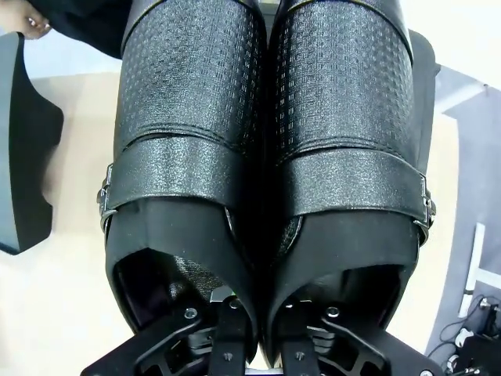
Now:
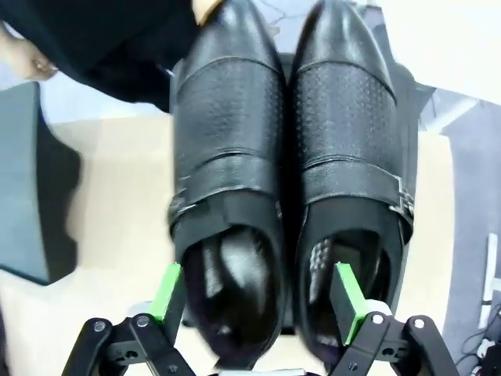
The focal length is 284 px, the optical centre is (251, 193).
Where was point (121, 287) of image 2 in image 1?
[98, 255]
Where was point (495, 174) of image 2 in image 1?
[488, 165]
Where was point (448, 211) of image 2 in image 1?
[451, 197]
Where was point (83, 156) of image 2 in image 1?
[65, 112]
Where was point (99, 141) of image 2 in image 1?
[81, 96]
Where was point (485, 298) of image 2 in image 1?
[468, 287]
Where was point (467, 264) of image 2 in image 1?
[453, 251]
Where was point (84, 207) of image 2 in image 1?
[61, 168]
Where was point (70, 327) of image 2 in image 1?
[45, 298]
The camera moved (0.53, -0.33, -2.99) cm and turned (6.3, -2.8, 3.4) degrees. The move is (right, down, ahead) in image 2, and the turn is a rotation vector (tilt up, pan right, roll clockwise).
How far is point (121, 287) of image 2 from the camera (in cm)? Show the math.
Match in image 1: (98, 255)
Lens distortion: too large to triangulate
Estimated depth ≈ 32.7 cm
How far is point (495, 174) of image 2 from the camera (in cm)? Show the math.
Match in image 1: (488, 165)
Lens distortion: too large to triangulate
Estimated depth ≈ 105.1 cm
